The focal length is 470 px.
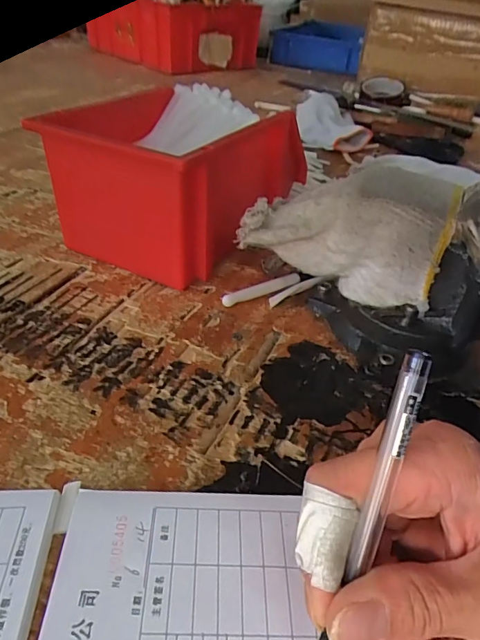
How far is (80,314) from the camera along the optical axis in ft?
1.177

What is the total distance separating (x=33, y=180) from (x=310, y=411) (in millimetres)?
462

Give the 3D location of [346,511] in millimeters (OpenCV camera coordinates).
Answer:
(37, 66, 161)

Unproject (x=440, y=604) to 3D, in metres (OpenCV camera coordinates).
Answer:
(0.067, 0.094, 0.155)

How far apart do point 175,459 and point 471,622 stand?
0.155m

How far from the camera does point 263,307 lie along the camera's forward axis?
379mm

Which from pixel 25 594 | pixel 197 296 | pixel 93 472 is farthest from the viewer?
pixel 197 296

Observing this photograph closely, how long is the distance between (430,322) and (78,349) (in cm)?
24.6

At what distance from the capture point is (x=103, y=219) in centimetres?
38.2

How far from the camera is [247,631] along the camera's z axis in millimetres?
187

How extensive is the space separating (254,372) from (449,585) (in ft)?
0.597

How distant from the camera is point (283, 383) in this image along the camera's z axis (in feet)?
1.022

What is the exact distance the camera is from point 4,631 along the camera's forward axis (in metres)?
0.182

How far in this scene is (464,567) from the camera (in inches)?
6.48

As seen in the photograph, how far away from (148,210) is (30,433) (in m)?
0.174

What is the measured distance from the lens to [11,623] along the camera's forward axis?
0.184 metres

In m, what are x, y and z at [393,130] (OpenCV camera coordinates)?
(0.284, -0.349, 0.860)

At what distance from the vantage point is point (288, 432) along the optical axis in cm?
27.9

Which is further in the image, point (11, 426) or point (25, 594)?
point (11, 426)

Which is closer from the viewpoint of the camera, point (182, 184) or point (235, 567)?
point (235, 567)

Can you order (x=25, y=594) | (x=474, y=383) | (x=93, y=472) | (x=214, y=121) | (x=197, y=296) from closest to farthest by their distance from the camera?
(x=25, y=594)
(x=93, y=472)
(x=474, y=383)
(x=197, y=296)
(x=214, y=121)

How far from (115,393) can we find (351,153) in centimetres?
61.0

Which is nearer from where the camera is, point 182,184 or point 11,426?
point 11,426
